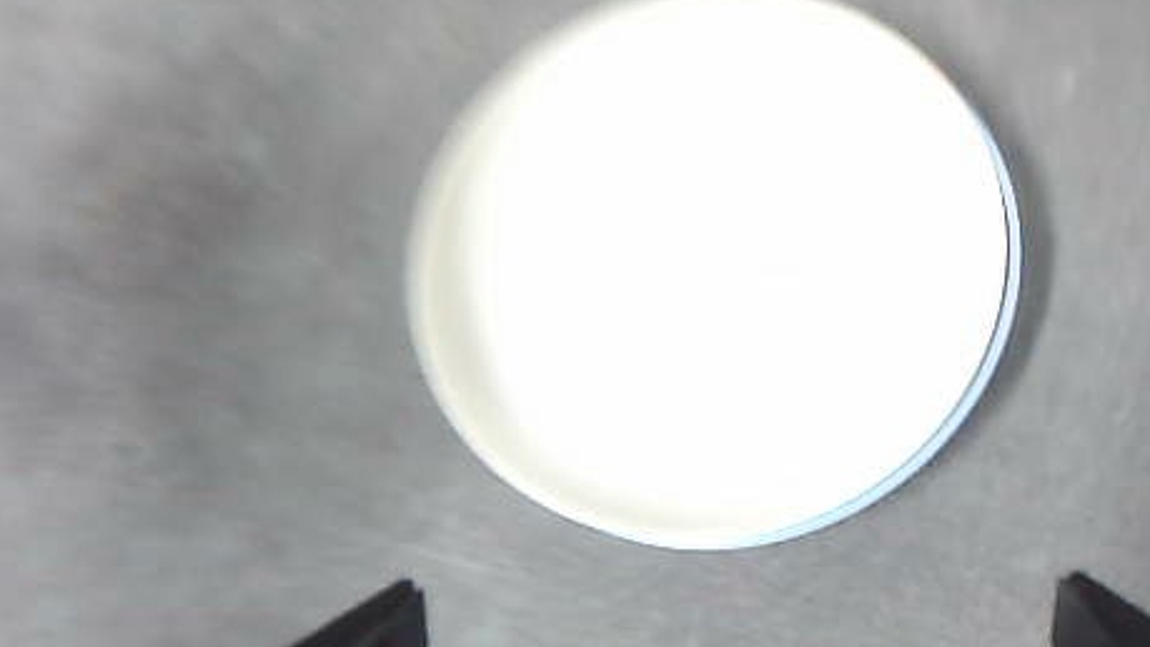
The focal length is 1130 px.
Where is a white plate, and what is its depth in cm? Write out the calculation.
Position in the image: (715, 244)
Edge pixels: (504, 475), (923, 55)
Apparent size = sqrt((923 - 504)**2 + (475 - 55)**2) = 593 px
Physical size ~ 20.7 cm
Depth = focal length * physical size / apparent size = 1130 * 20.7 / 593 = 39.4 cm
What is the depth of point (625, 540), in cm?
38.8
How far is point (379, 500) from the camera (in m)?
0.413
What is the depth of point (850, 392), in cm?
38.0
